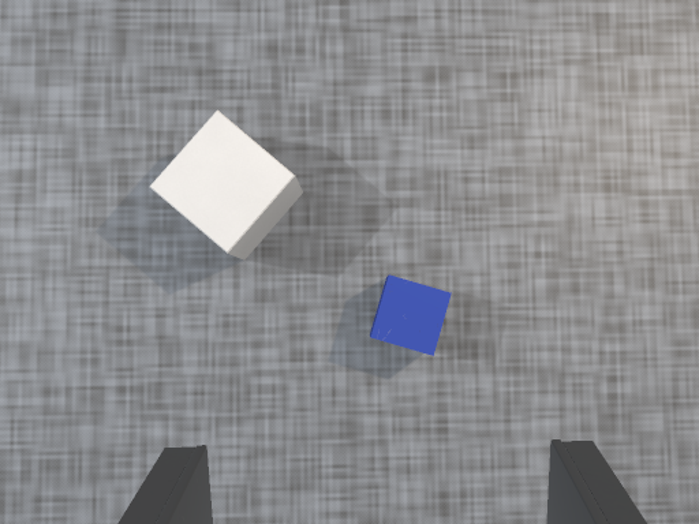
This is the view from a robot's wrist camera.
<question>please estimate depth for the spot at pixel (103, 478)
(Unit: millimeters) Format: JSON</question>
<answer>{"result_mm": 298}</answer>
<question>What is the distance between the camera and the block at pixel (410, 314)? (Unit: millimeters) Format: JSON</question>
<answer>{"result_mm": 274}</answer>
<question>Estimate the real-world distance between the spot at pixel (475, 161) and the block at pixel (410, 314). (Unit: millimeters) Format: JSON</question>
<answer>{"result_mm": 81}</answer>
